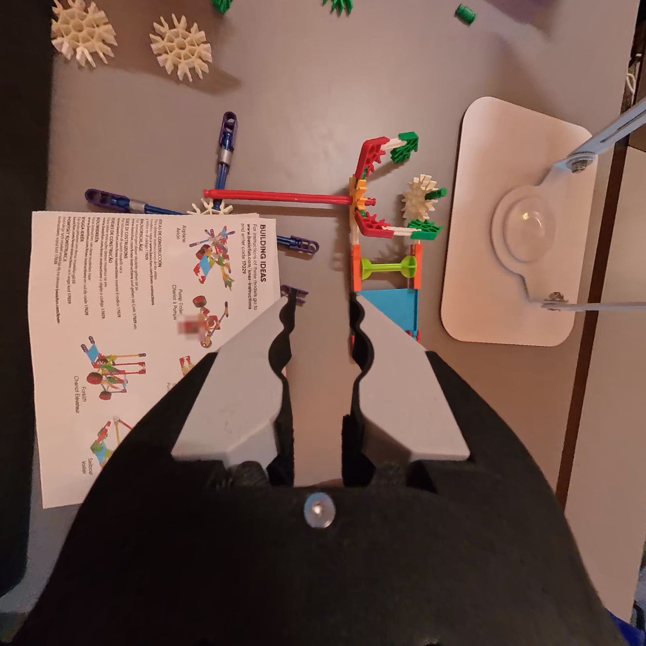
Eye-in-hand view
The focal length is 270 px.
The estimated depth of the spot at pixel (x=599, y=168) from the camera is 29.2 centimeters.
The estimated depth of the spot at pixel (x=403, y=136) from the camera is 20.4 centimeters.
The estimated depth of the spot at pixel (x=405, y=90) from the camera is 23.3 centimeters.
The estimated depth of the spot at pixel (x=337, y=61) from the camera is 21.8 centimeters.
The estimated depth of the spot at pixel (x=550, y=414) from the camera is 30.5 centimeters.
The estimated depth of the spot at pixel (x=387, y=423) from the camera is 6.9 centimeters.
